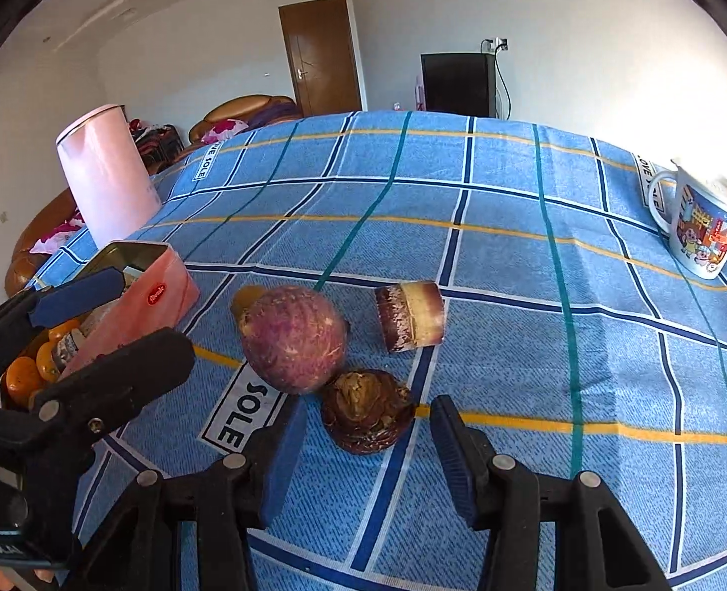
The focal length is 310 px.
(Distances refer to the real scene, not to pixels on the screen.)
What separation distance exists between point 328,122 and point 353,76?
417.5 cm

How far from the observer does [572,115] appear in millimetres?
881

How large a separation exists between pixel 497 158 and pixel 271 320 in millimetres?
291

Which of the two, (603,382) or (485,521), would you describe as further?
(603,382)

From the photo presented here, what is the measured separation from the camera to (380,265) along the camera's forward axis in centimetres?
20.7

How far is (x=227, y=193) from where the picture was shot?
1.197ft

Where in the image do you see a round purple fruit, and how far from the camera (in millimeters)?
[292,338], 115 millimeters

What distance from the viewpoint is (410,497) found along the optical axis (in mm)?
100

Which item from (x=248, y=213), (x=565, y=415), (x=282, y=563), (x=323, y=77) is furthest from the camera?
(x=323, y=77)

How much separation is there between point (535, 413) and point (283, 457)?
4.17 inches

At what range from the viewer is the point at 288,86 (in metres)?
3.30

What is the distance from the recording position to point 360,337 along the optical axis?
164 mm

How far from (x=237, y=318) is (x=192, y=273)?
103 mm

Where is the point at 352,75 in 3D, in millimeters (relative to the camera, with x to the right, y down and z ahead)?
(-160, -3045, 3439)

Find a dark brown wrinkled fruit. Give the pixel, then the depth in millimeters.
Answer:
(366, 410), 110 millimeters

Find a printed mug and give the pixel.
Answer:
[701, 224]

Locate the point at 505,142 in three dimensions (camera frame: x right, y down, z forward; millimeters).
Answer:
(155, -173, 284)

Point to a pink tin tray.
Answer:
[162,289]

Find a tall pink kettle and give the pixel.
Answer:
(105, 174)

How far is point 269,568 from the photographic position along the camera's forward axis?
8.0cm

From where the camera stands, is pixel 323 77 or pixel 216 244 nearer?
pixel 216 244

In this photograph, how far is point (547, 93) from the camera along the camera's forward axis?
3.120ft
